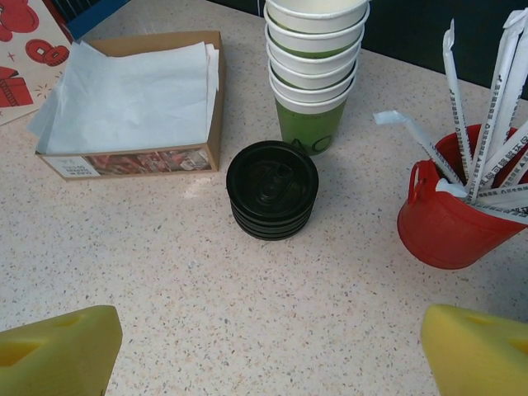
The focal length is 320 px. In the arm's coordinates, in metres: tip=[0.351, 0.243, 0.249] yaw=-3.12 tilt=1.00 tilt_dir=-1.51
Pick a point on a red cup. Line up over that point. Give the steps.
Red cup: pixel (442, 231)
Spot straight below the gripper: (286, 372)
Gap right in the image ≈ 0.140 m
Gap up in the image ≈ 0.102 m
Image right, in the arm's axes = (cos(yaw), sin(yaw)) = (cos(-3.12), sin(-3.12)) = (-1.000, -0.022)
Image up, in the arm's axes = (-sin(yaw), cos(yaw)) = (0.022, -1.000)
Move = gap right · image right + gap up · image up = 0.140 · (-1.000, -0.022) + 0.102 · (0.022, -1.000) = (-0.138, -0.105) m
Target = tip + move = (0.351, 0.243) + (-0.138, -0.105) = (0.213, 0.138) m
Distance to move = √((-0.138)² + (-0.105)²) = 0.173 m
Lined up already (within 0.02 m)? 0.173 ≥ 0.02, so no
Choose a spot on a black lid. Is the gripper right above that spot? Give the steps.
Black lid: pixel (272, 176)
Spot straight below the gripper: (286, 372)
Gap right in the image ≈ -0.006 m
Gap up in the image ≈ 0.180 m
Image right, in the arm's axes = (cos(yaw), sin(yaw)) = (cos(-3.12), sin(-3.12)) = (-1.000, -0.022)
Image up, in the arm's axes = (-sin(yaw), cos(yaw)) = (0.022, -1.000)
Move = gap right · image right + gap up · image up = -0.006 · (-1.000, -0.022) + 0.180 · (0.022, -1.000) = (0.010, -0.180) m
Target = tip + move = (0.351, 0.243) + (0.010, -0.180) = (0.361, 0.063) m
Distance to move = √(0.010² + (-0.180)²) = 0.180 m
Lined up (within 0.02 m)? 0.180 ≥ 0.02, so no
